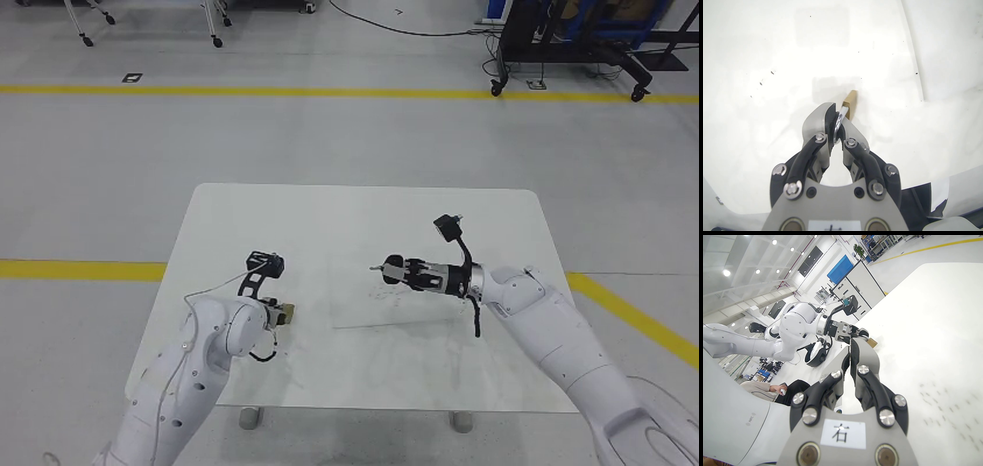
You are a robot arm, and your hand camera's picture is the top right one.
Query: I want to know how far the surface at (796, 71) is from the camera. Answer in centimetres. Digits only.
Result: 15.2
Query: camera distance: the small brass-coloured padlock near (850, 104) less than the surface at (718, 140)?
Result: yes
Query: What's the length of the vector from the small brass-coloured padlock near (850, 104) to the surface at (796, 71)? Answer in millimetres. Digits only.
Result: 91
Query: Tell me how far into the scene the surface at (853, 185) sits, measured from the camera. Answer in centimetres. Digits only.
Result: 6.4
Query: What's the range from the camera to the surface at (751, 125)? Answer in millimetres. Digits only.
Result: 174
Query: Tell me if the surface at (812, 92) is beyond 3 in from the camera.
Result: yes
